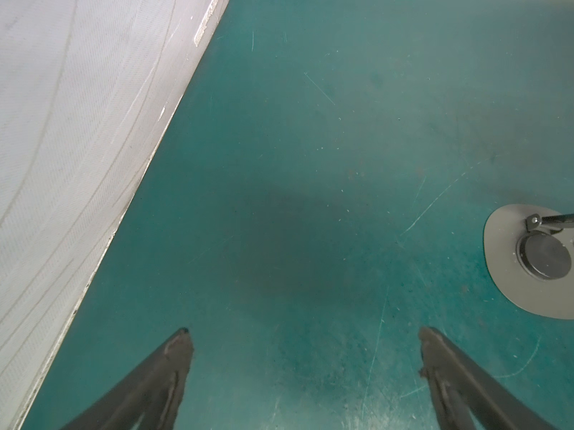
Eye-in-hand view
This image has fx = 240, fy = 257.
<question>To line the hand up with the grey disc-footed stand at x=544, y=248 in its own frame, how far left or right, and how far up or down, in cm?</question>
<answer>Right: 18.9 cm and down: 2.3 cm.</answer>
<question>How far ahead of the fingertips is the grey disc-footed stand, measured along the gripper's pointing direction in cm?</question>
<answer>9.2 cm.</answer>
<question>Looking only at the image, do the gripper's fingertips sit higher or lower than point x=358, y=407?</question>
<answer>Higher.</answer>
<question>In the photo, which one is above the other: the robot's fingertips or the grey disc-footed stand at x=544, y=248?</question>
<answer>The grey disc-footed stand at x=544, y=248.</answer>
